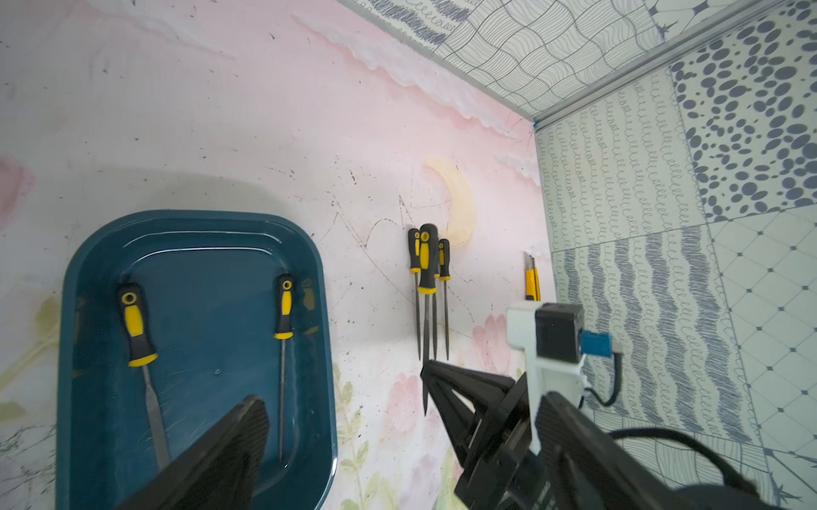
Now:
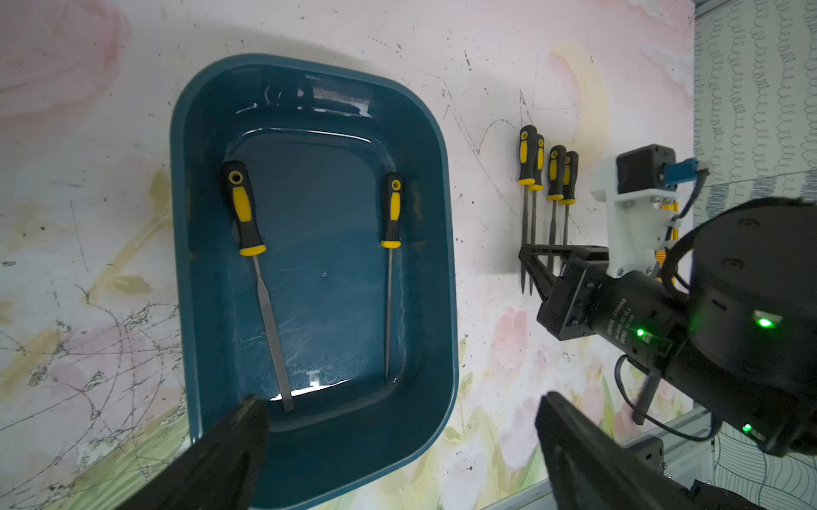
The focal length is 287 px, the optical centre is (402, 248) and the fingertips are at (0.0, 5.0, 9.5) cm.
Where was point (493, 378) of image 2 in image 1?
[389, 442]
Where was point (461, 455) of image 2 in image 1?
out of view
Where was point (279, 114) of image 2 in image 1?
[175, 238]
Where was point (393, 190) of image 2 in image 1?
[284, 289]
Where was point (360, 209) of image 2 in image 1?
[256, 305]
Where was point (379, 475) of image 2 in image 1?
out of view
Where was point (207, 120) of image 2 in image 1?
[104, 255]
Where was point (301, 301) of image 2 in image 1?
[191, 400]
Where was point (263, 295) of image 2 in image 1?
[151, 401]
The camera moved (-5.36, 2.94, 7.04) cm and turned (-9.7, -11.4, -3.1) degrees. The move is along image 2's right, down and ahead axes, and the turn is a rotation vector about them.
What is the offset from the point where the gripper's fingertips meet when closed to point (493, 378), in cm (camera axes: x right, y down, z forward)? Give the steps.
Same point in image 1: (389, 442)
Lens distortion: small
With the camera's turn undone = (389, 442) rotated by (9.7, 11.4, 3.1) degrees = (437, 380)
Parallax in x = 437 − 493 = -56 px
Pixels from centre = 437 − 402 = 35 px
Depth = (focal length × move right − pixels from centre × move ahead) ÷ parallax = (287 × (-5.36) − 35 × 7.04) ÷ (-56) = (-1538.32 − 246.4) ÷ (-56) = -1784.72 ÷ (-56) = 31.9 cm
Right of the camera ≈ 10.1 cm
Down from the camera ≈ 13.6 cm
Offset = (right, down, depth) − fingertips = (10.1, 13.6, 31.9) − (0.0, 5.0, 9.5) = (10.1, 8.6, 22.4) cm
Would the fingertips close on that exact spot? no
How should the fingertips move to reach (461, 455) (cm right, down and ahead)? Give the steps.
Same point in image 1: out of view, so can't triangulate
Estimated depth ≈ 29.8 cm
Right of the camera ≈ 6.1 cm
Down from the camera ≈ 20.2 cm
Offset = (right, down, depth) − fingertips = (6.1, 20.2, 29.8) − (0.0, 5.0, 9.5) = (6.1, 15.2, 20.3) cm
Would the fingertips close on that exact spot? no
